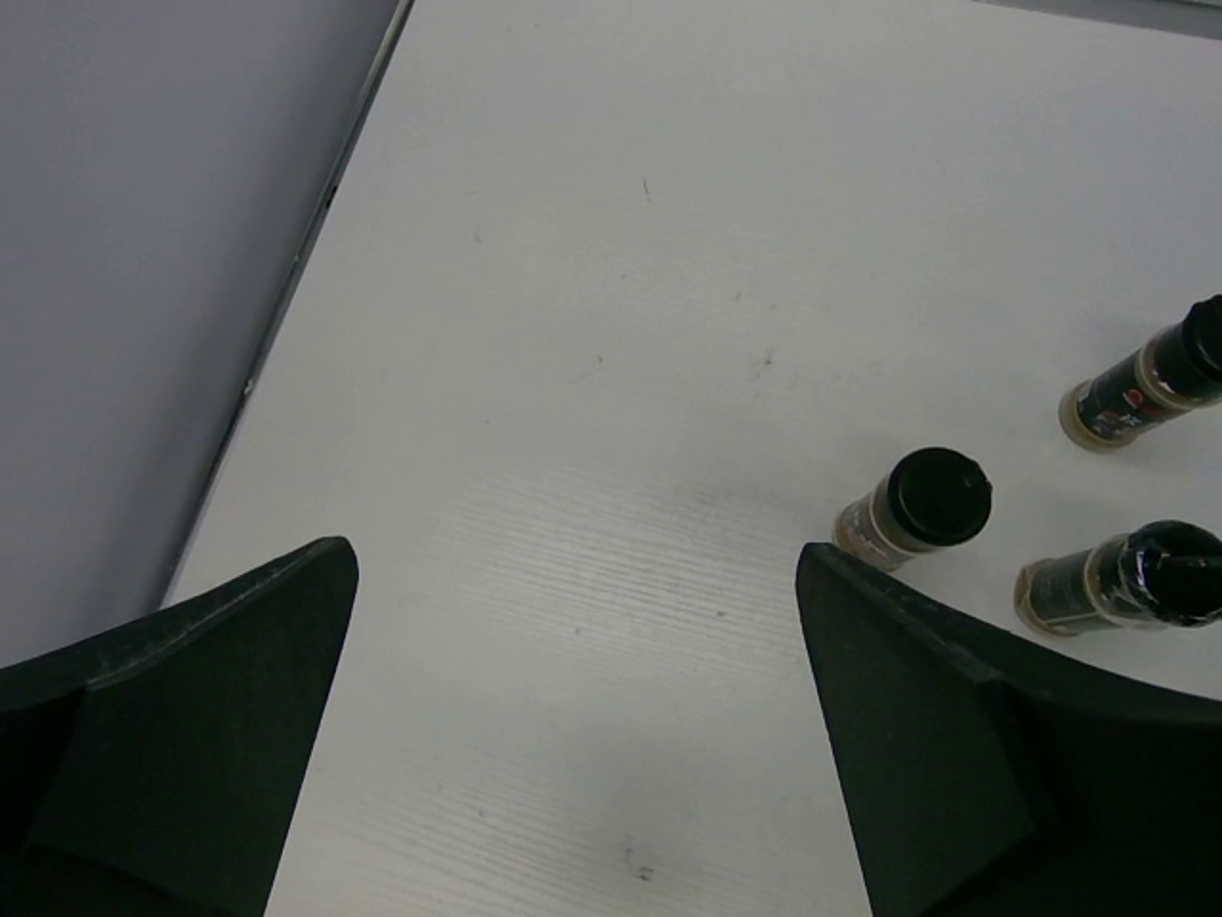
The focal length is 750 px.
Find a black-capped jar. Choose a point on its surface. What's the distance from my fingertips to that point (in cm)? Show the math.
Where the fingertips would meet: pixel (575, 556), depth ≈ 14.9 cm
Black-capped jar: pixel (930, 505), depth ≈ 29.3 cm
Forward = object depth - fingertip depth = 29.3 - 14.9 = 14.4 cm
Right of the fingertips ≈ 13.5 cm
Down from the fingertips ≈ -0.4 cm
Distance = sqrt(forward^2 + right^2 + down^2) = sqrt(14.4^2 + 13.5^2 + (-0.4)^2) = 19.7 cm
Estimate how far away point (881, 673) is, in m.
0.11
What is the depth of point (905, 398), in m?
0.41
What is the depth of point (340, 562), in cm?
14.1
